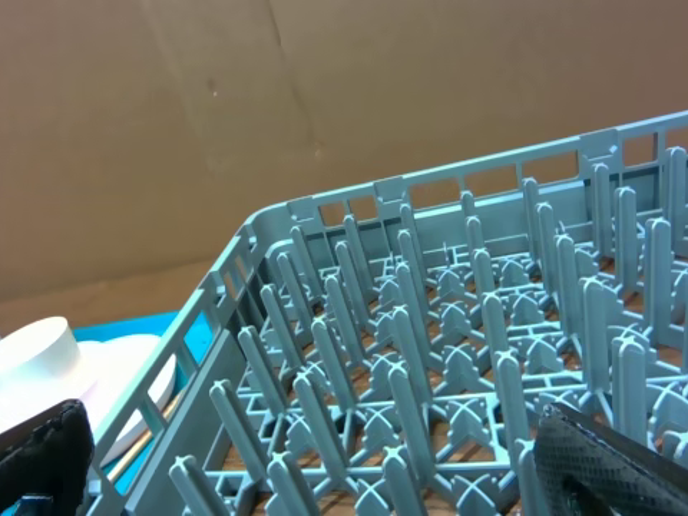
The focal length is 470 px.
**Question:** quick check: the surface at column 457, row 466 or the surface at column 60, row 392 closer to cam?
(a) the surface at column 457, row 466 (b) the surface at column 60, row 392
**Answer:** (a)

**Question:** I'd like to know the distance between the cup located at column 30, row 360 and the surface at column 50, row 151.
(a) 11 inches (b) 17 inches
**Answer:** (b)

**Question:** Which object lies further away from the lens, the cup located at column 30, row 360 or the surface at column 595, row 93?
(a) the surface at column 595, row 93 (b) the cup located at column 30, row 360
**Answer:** (a)

